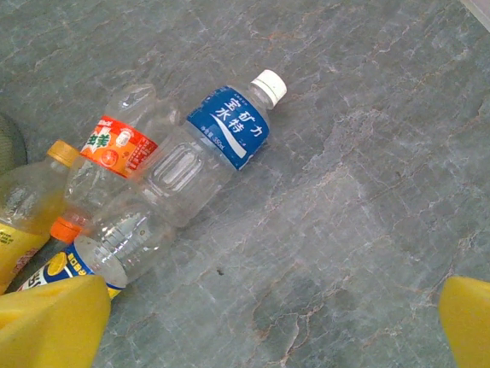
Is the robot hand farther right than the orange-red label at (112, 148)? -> Yes.
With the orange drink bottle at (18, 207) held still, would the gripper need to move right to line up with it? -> No.
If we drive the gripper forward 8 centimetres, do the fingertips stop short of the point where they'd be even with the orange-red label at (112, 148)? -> Yes.
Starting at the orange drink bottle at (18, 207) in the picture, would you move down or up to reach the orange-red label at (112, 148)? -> Up.
